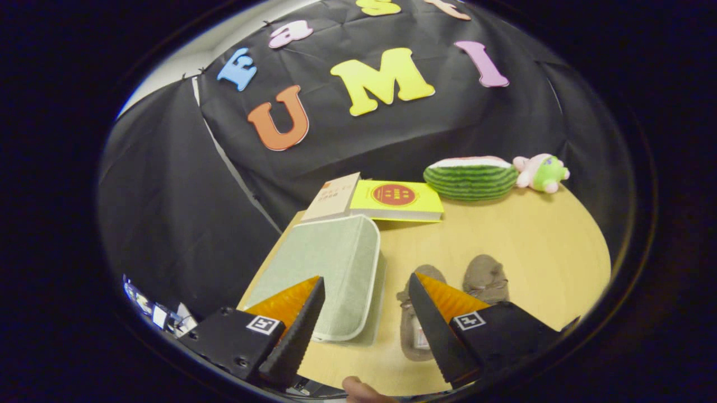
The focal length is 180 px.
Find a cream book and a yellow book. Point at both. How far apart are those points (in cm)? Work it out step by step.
Cream book: at (333, 199), depth ~ 57.9 cm
Yellow book: at (397, 200), depth ~ 50.6 cm
Gap across the image ~ 19.5 cm
Depth gap = 57.9 - 50.6 = 7.3 cm
Straight-line distance = sqrt(gap across the image**2 + depth gap**2) = sqrt(19.5**2 + 7.3**2) = 20.8 cm
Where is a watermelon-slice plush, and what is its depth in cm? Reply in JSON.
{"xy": [470, 178], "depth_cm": 42.2}
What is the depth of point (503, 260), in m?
0.278
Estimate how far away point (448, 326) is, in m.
0.063
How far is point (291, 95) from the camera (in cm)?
59.6
